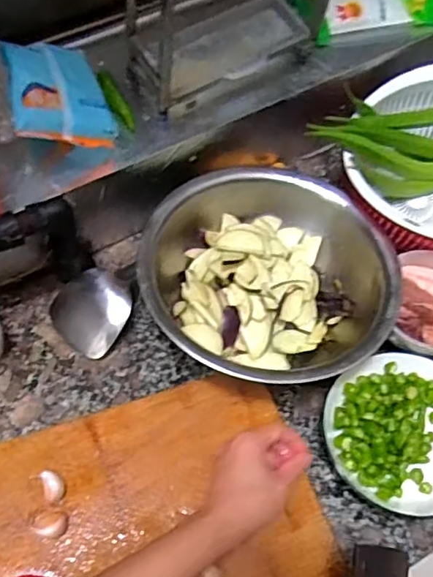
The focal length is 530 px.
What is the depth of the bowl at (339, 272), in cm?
60.9
